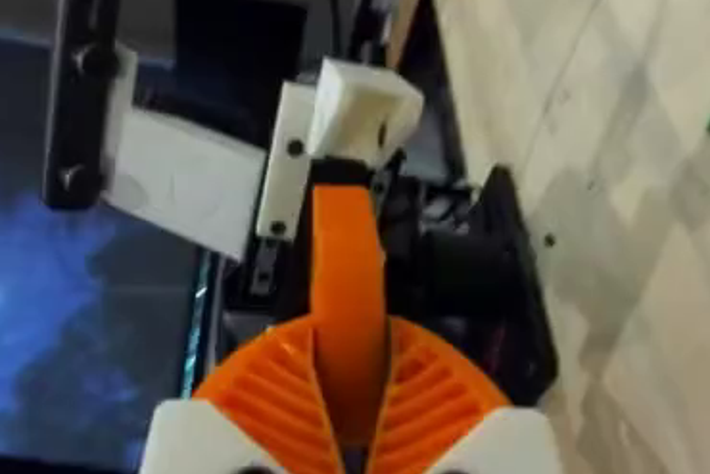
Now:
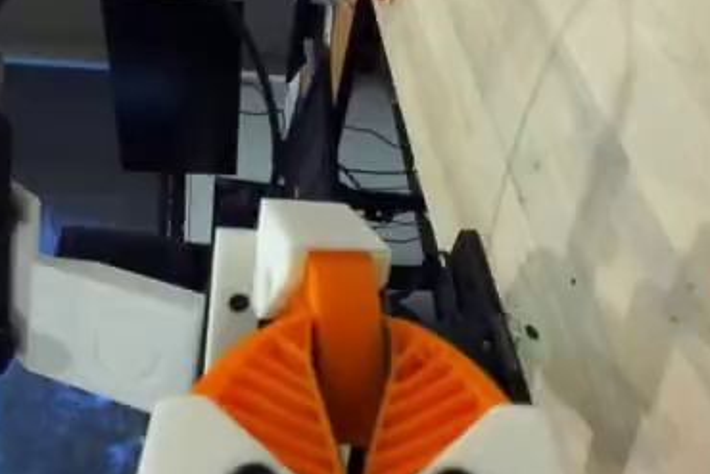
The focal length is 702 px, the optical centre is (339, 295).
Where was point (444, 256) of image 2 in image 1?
[477, 190]
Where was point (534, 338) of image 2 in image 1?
[551, 246]
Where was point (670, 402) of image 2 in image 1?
[662, 268]
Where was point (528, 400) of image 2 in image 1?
[540, 304]
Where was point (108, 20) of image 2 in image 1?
[185, 6]
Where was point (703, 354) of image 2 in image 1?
[693, 218]
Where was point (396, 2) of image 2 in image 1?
out of view
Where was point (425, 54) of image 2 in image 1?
[480, 21]
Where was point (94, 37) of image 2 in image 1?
[167, 32]
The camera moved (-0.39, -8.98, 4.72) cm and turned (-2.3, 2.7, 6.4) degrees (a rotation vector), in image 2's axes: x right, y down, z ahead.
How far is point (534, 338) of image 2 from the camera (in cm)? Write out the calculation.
In image 1: (551, 246)
Lens distortion: small
Without the rotation = (551, 246) rotated by (2.3, -2.7, -6.4) degrees = (508, 197)
Disparity in y = 197 - 338 = -141 px
Pixels from centre = 197 - 295 = -98 px
Depth = (focal length · move down - pixels from centre · move ahead) / disparity = (702 · (-8.98) - (-98) · 4.72) / (-141) = (-6303.96 - (-462.56)) / (-141) = -5841.4 / (-141) = 41.4 cm
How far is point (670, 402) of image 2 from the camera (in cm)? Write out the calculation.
In image 1: (662, 268)
Lens distortion: small
Without the rotation = (662, 268) rotated by (2.3, -2.7, -6.4) degrees = (617, 207)
Disparity in y = 207 - 402 = -195 px
Pixels from centre = 207 - 295 = -88 px
Depth = (focal length · move down - pixels from centre · move ahead) / disparity = (702 · (-8.98) - (-88) · 4.72) / (-195) = (-6303.96 - (-415.36)) / (-195) = -5888.6 / (-195) = 30.2 cm
